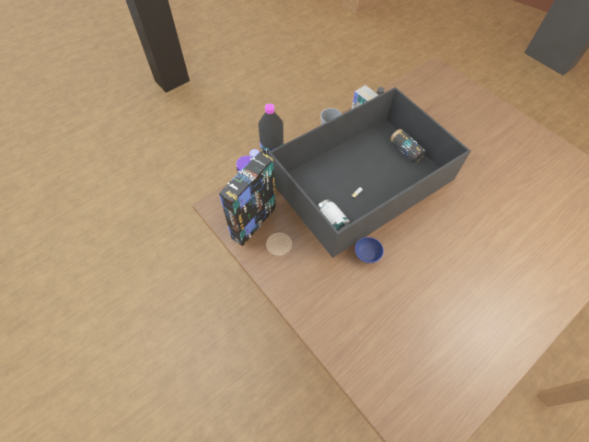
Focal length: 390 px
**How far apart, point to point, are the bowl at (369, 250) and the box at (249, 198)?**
0.46 m.

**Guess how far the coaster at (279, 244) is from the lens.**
1.39 m.

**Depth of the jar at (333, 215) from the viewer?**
1.37 m.

